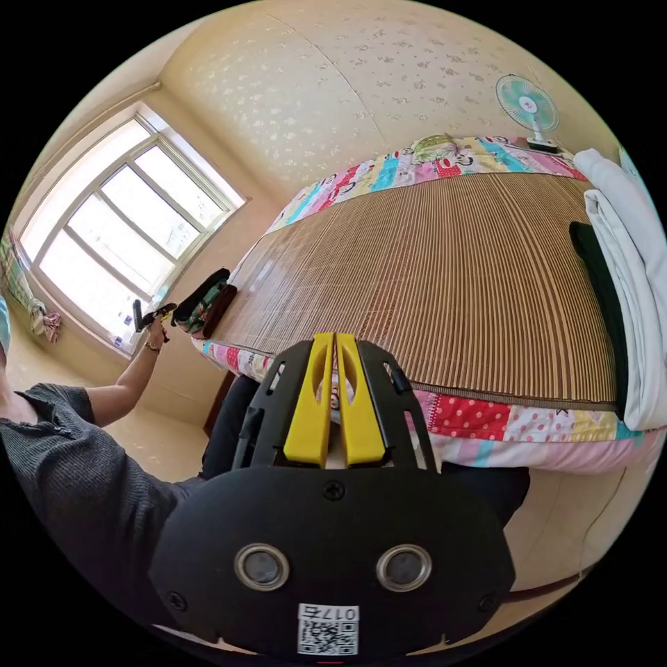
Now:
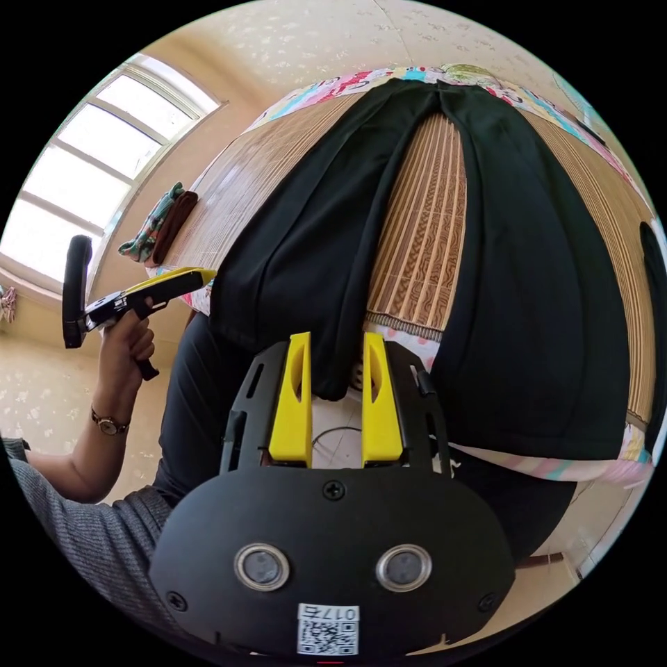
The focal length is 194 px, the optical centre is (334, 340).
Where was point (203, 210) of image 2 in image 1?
[244, 300]
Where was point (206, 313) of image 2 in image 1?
[250, 377]
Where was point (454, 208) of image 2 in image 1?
[384, 306]
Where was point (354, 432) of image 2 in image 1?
hidden
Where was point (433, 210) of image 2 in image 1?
[373, 310]
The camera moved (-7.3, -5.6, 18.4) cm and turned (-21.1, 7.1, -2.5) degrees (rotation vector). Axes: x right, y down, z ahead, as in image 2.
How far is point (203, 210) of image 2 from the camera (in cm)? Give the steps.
In image 1: (244, 300)
Lens distortion: too large to triangulate
Depth by eye ~ 44.6 cm
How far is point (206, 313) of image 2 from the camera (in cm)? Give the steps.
In image 1: (250, 377)
Lens distortion: too large to triangulate
Depth by eye ~ 34.0 cm
